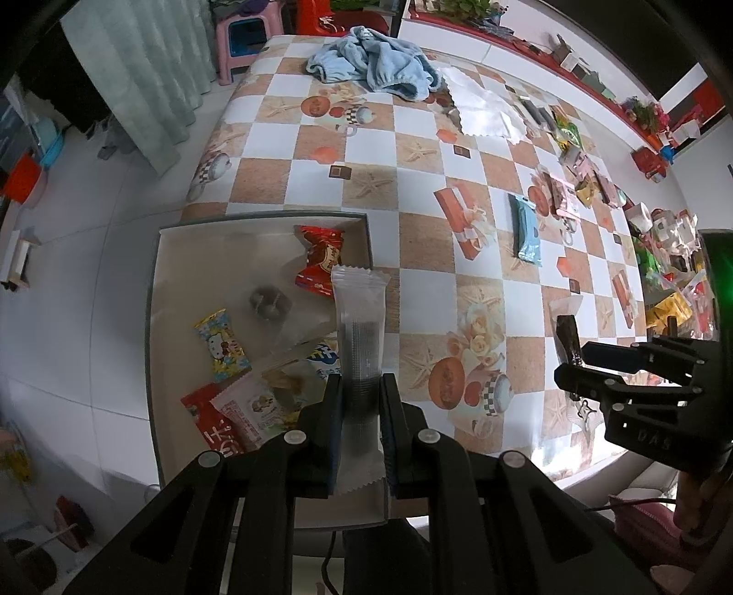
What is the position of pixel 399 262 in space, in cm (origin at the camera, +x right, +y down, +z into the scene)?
(4.0, -5.0, 28.7)

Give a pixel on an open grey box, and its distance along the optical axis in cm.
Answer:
[257, 220], 24.3 cm

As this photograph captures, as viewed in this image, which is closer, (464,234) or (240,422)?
(240,422)

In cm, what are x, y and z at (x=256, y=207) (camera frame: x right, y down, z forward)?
(-11.3, -11.3, 27.7)

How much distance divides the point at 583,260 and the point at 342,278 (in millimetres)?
414

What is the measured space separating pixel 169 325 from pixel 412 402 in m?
0.25

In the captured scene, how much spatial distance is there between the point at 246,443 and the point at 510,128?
540 mm

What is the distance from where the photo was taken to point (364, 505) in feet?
0.74

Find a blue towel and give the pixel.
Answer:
[371,60]

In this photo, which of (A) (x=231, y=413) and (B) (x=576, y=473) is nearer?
(A) (x=231, y=413)

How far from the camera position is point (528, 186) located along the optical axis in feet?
1.11

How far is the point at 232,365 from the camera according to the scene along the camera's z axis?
23.1cm

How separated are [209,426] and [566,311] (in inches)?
11.49

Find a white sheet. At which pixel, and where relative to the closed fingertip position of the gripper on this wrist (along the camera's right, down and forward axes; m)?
[486, 105], offset (0.198, -0.359, 0.194)

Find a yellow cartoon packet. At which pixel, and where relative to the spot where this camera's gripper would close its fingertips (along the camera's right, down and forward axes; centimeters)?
(222, 343), offset (-12.6, -0.5, 10.4)

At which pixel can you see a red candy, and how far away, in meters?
[321, 261], 0.246 meters

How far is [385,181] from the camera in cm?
30.3

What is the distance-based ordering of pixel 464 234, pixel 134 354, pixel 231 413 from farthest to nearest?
pixel 134 354 → pixel 464 234 → pixel 231 413

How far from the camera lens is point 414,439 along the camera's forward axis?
2.88 inches

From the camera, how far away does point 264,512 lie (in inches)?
1.77

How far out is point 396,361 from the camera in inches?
10.53

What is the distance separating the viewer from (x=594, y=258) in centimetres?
33.6
